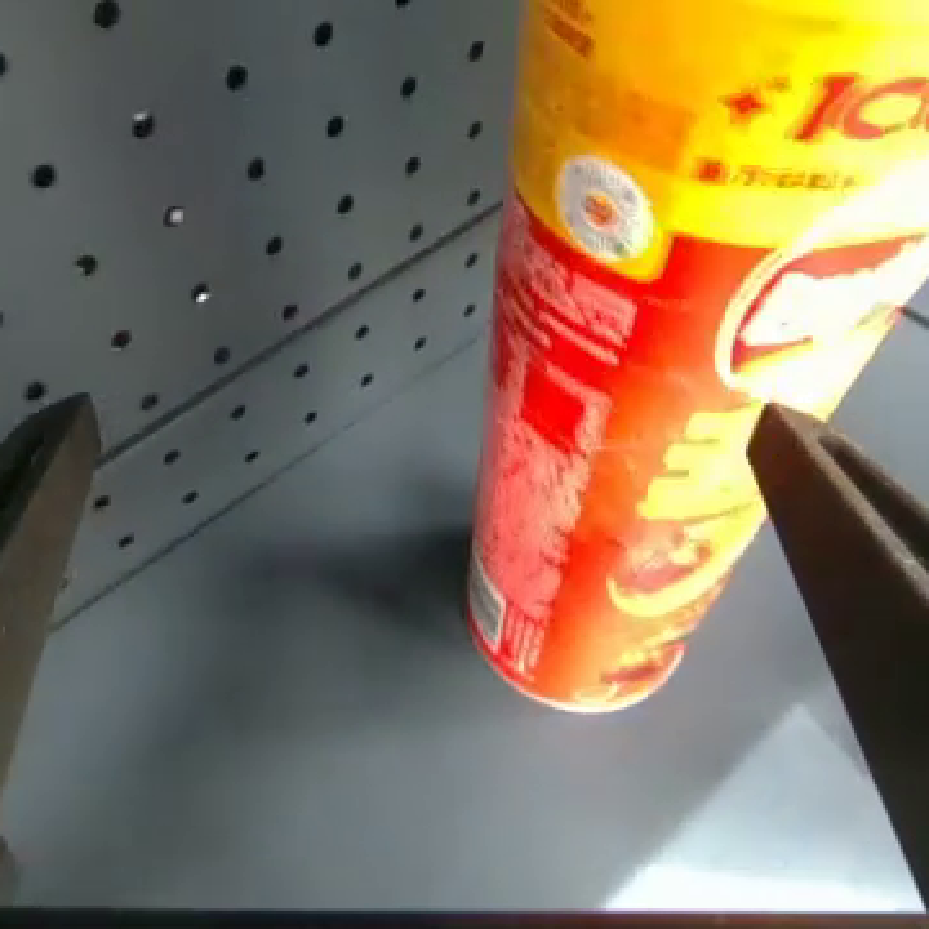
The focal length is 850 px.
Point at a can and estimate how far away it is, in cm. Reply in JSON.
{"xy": [762, 140], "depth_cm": 9.8}
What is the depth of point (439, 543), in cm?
28.2
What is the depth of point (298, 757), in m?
0.250
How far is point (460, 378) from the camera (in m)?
0.316
